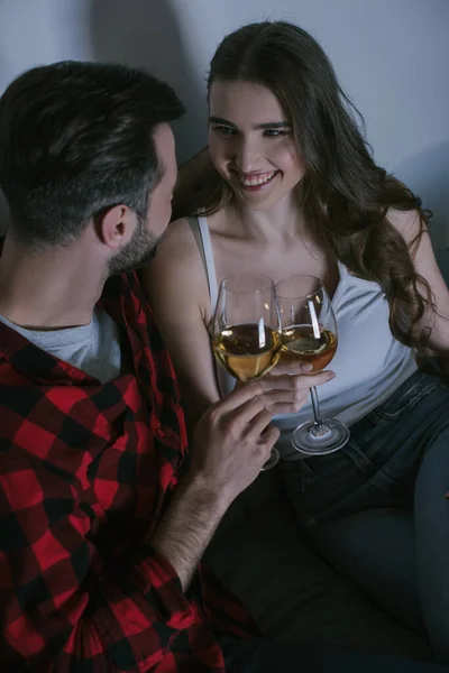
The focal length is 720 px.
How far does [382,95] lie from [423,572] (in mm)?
1211

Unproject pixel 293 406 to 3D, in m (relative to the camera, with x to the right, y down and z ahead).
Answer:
(0.12, 0.12, 1.21)

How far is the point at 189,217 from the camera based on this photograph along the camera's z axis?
1.47 metres

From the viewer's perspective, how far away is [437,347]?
5.35 ft

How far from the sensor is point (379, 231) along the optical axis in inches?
59.9

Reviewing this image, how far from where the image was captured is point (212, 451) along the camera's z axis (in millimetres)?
1167

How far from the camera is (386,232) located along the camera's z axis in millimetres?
1523

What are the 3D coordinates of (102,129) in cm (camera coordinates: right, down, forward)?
(-17, -29, 102)

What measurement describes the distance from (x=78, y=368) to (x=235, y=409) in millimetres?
260

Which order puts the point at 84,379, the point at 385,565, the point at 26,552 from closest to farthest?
the point at 26,552, the point at 84,379, the point at 385,565

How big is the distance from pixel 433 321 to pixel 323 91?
0.56 meters

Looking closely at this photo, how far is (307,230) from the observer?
60.7 inches

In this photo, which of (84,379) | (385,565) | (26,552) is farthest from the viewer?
(385,565)

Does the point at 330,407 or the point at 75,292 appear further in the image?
the point at 330,407

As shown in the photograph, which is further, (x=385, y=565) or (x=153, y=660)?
(x=385, y=565)

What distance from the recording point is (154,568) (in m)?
1.07

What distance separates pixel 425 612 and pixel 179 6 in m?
1.25

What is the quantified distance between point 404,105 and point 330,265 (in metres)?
0.63

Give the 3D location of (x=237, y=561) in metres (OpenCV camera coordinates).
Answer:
(0.03, 0.45, 1.44)

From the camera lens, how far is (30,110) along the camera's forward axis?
1012mm

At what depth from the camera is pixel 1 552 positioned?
912 millimetres

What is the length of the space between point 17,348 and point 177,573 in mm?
417

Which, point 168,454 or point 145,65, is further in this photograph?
point 145,65
